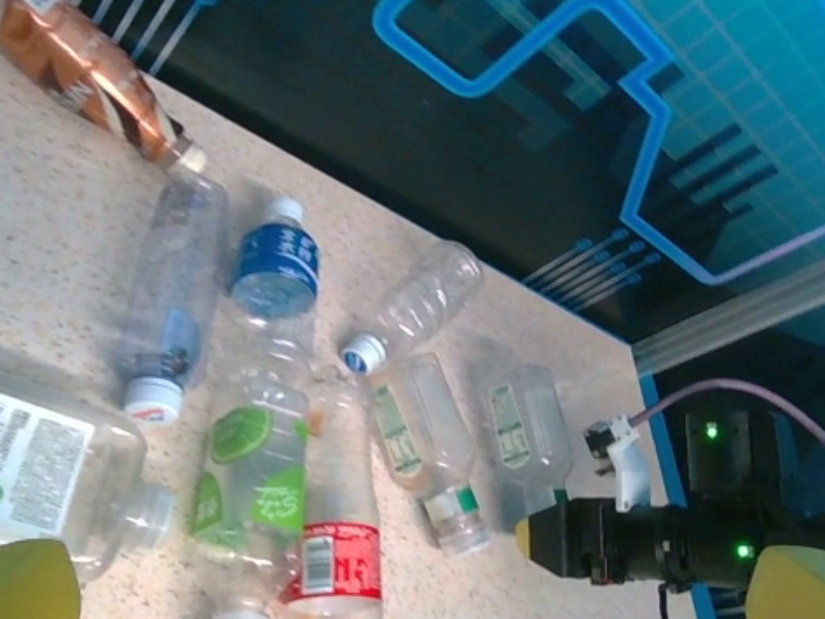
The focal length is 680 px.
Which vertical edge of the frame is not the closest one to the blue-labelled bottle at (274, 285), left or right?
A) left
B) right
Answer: B) right
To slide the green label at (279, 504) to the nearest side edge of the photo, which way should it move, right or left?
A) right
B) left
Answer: B) left
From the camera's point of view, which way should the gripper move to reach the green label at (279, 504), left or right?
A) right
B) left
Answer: B) left
